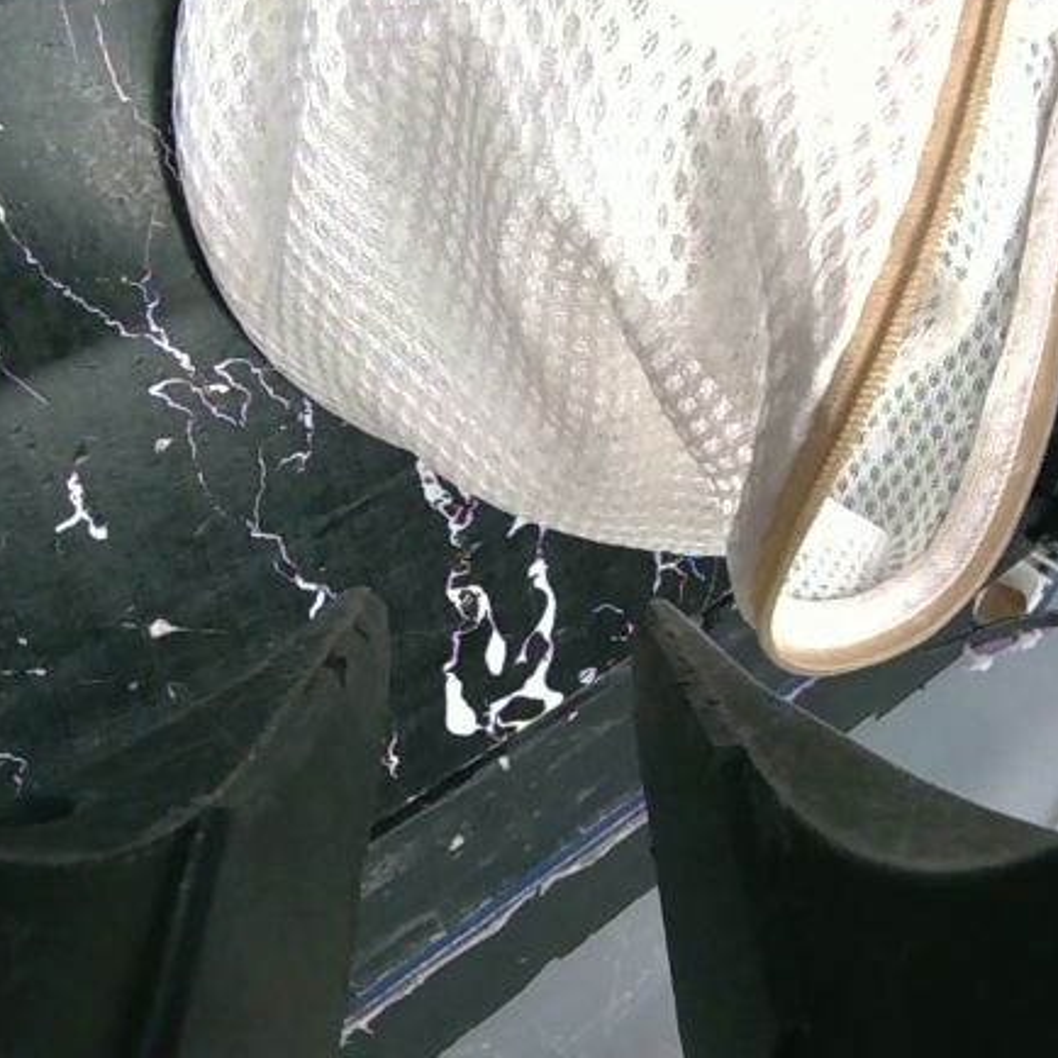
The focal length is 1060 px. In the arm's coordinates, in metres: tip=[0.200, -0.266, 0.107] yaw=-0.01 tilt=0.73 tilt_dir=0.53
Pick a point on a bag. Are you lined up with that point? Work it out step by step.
Bag: at (637, 145)
Going straight down, the gripper lands at: (237, 389)
Gap right in the picture ≈ 0.021 m
Gap up in the picture ≈ 0.061 m
Picture right, in the arm's axes = (cos(yaw), sin(yaw)) = (cos(-0.01), sin(-0.01)) = (1.000, -0.010)
Picture up, in the arm's axes = (-sin(yaw), cos(yaw)) = (0.010, 1.000)
Move = gap right × picture right + gap up × picture up = 0.021 × (1.000, -0.010) + 0.061 × (0.010, 1.000) = (0.022, 0.061) m
Goal = tip + move = (0.200, -0.266) + (0.022, 0.061) = (0.222, -0.205) m
Distance to move = √(0.022² + 0.061²) = 0.065 m
Lined up (within 0.02 m)? 0.065 ≥ 0.02, so no
